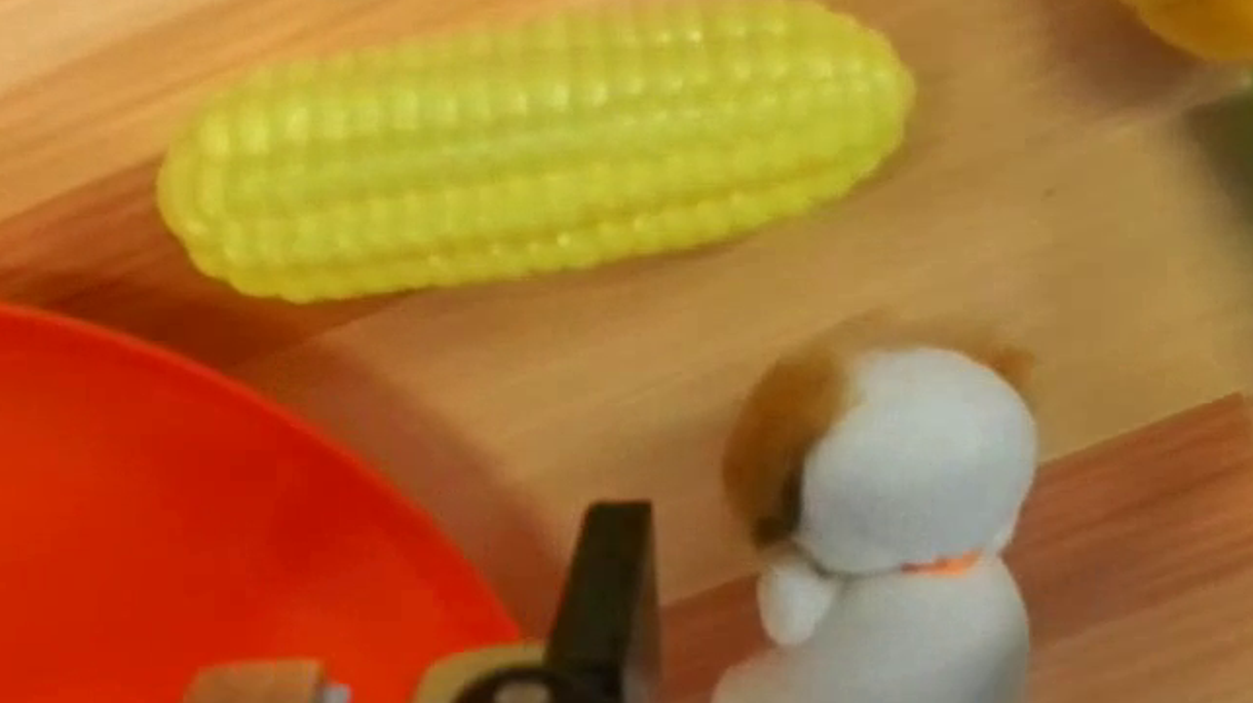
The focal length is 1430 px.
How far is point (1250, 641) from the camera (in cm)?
23.0
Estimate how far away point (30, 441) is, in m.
0.202
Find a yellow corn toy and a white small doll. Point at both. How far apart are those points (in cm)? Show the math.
Yellow corn toy: pixel (603, 137), depth ≈ 17.0 cm
White small doll: pixel (879, 462), depth ≈ 18.4 cm
Difference across the image ≈ 5.2 cm
Depth difference = 18.4 − 17.0 = 1.4 cm
Straight-line distance = √(difference across the image² + depth difference²) = √(5.2² + 1.4²) = 5.4 cm
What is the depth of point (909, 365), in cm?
19.0
